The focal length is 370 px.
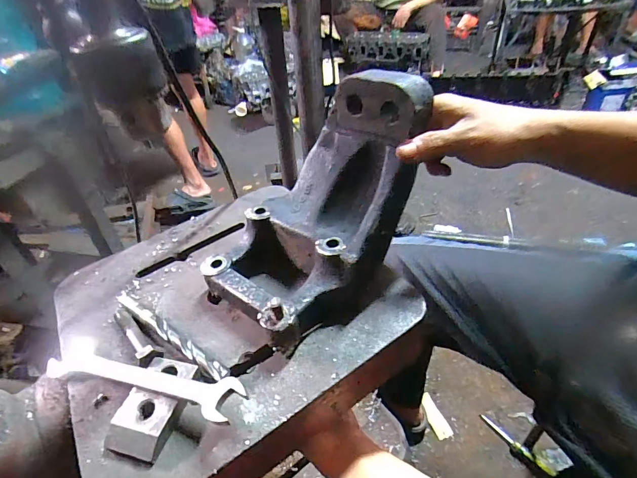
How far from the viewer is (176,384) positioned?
0.285 metres

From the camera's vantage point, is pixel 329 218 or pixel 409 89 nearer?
pixel 409 89

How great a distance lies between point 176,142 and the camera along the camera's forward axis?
1.706 metres

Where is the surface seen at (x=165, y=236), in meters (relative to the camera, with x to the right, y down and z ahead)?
(-0.192, -0.003, 0.467)

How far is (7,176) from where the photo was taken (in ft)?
2.535

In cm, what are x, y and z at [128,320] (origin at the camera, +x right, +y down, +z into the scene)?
(-18.1, 7.8, 35.4)

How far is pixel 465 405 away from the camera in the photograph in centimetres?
97.1

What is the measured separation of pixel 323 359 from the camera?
31.3 centimetres

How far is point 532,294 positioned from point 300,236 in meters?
0.379

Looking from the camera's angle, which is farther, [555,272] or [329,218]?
[555,272]

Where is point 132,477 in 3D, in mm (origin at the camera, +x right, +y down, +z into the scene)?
(-130, 166, 259)

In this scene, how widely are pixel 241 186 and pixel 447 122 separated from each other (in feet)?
5.642

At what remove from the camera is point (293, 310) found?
0.309 m

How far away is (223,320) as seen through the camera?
0.359 meters

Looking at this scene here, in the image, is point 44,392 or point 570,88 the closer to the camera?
point 44,392

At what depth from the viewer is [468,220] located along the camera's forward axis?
1535 mm

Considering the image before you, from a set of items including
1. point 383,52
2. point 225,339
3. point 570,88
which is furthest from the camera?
point 383,52

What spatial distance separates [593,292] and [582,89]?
2408mm

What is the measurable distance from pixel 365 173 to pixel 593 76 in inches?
88.33

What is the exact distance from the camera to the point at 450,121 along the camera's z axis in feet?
1.055

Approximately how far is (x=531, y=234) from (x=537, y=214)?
8.2cm

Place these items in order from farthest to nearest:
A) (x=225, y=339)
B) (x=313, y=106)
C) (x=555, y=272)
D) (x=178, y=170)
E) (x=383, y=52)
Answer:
(x=383, y=52) → (x=178, y=170) → (x=313, y=106) → (x=555, y=272) → (x=225, y=339)

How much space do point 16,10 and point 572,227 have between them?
228.8 centimetres
